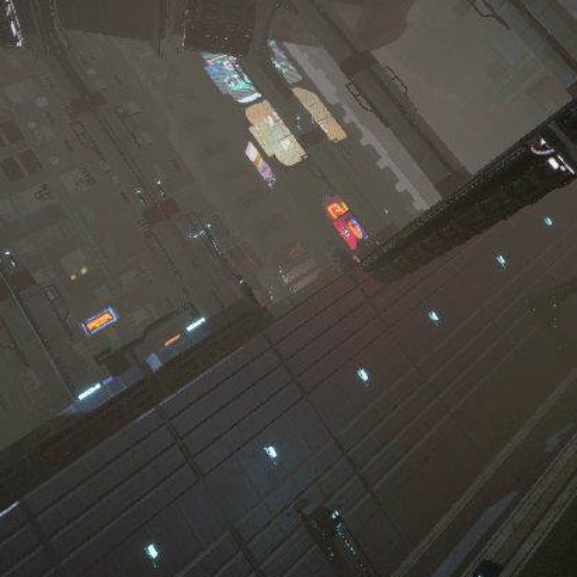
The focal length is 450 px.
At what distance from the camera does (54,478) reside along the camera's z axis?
60.1ft

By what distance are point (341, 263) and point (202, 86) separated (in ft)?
74.0

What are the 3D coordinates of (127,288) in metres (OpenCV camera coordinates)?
(-12.09, -0.14, 32.99)

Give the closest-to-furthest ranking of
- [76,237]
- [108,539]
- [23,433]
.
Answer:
1. [108,539]
2. [23,433]
3. [76,237]

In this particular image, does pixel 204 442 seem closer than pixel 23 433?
Yes

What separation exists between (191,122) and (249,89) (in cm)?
621

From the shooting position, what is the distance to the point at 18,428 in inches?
1096

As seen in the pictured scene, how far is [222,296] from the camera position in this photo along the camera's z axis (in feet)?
88.8

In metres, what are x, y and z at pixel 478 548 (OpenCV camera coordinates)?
(7.52, 10.26, 19.46)

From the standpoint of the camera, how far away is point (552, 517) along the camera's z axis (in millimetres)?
18405

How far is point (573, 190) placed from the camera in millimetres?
32586

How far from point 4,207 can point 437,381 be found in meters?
31.0

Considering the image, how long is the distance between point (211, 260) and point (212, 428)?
10.6m

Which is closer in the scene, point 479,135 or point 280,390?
point 280,390

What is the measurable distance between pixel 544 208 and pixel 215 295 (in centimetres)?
2294

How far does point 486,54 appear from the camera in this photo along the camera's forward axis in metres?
41.5

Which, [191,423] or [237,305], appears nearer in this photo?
[191,423]

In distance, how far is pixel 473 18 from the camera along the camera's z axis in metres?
40.3

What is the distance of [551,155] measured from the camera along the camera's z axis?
48.3 ft

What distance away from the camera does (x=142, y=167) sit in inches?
1089

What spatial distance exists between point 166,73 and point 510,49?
3148 cm

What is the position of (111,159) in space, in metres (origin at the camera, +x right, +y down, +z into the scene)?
(-11.22, -8.25, 27.21)

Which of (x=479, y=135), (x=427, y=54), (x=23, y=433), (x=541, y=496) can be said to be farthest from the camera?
(x=479, y=135)
